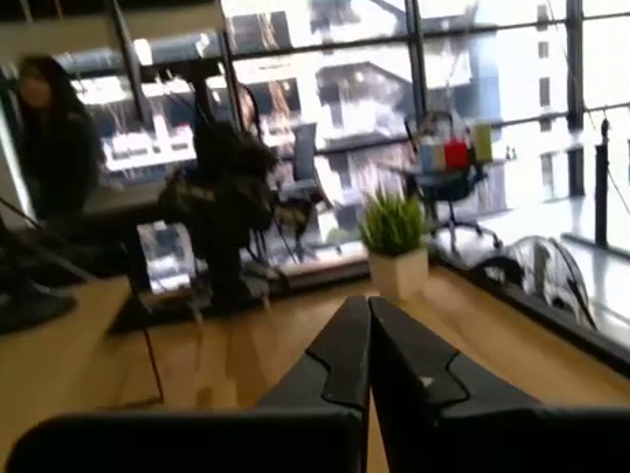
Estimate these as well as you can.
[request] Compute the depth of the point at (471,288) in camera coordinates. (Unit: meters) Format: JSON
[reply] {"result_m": 0.658}
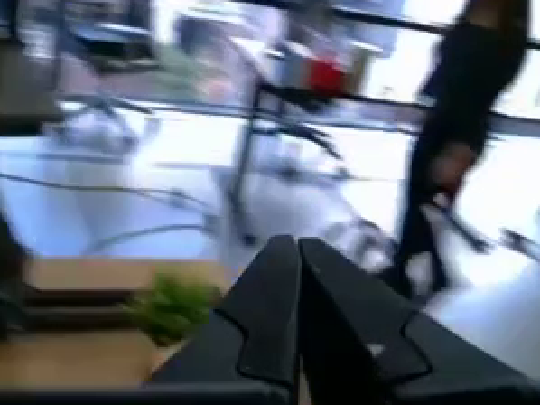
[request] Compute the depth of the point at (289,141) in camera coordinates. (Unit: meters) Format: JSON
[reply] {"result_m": 3.837}
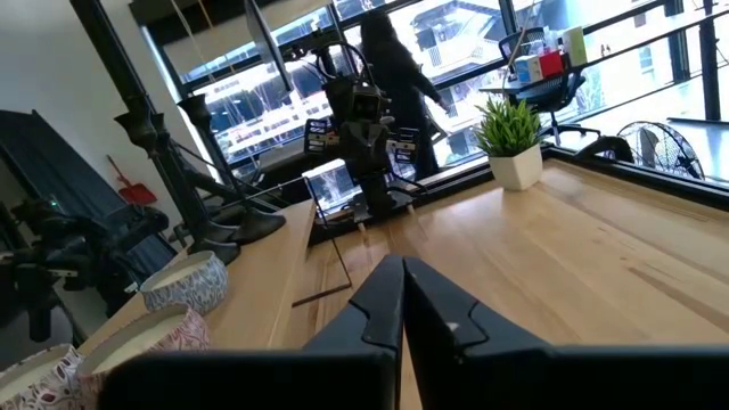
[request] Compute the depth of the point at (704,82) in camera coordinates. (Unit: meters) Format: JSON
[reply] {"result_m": 2.705}
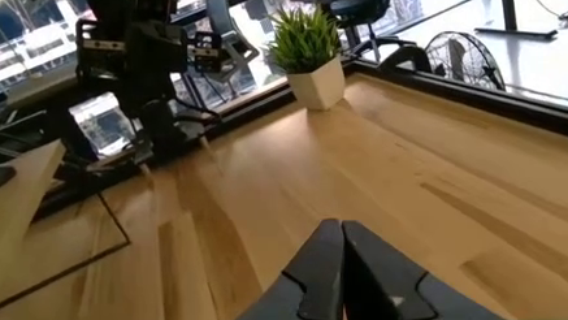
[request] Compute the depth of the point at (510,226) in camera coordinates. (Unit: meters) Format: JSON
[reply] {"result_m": 0.317}
